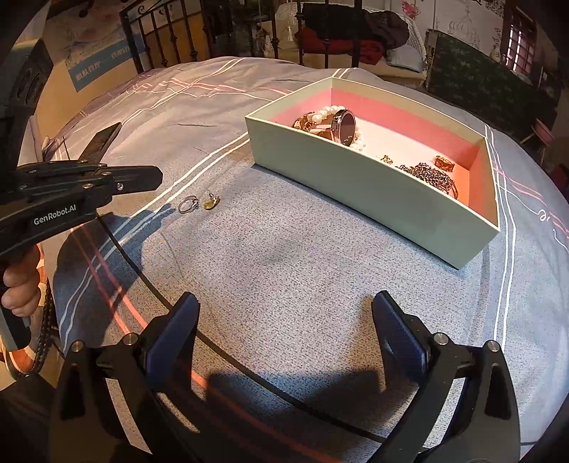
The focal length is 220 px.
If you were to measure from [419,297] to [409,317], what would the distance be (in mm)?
47

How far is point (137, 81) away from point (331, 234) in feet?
3.284

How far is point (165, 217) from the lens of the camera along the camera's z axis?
0.164 meters

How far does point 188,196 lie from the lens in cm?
17.9

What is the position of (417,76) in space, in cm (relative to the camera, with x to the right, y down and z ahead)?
(82.9, -95.4, 91.3)

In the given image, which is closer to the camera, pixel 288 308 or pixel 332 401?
pixel 332 401

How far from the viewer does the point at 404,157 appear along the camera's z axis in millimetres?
191

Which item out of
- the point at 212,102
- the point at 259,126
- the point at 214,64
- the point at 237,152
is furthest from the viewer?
the point at 214,64

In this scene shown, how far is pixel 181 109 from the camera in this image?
0.311 m

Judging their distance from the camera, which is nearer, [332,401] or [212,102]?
[332,401]

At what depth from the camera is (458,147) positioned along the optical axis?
0.173 metres

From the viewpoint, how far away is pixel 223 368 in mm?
95

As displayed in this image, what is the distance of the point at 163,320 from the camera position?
75mm

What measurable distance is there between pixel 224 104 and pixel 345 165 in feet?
0.880

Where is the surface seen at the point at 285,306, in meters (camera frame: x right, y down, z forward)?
(0.001, 0.042, 0.116)

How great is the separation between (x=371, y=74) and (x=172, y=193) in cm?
45.4

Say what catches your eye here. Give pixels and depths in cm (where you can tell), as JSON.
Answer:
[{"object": "phone", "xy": [101, 141]}, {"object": "pale green box", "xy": [356, 189], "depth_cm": 14.1}, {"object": "dark chain", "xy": [430, 175]}, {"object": "watch", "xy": [347, 126], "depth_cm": 18.7}, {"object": "pearl bracelet", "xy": [329, 112]}, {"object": "gold ring", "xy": [445, 163]}]

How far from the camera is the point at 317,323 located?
11.0 cm
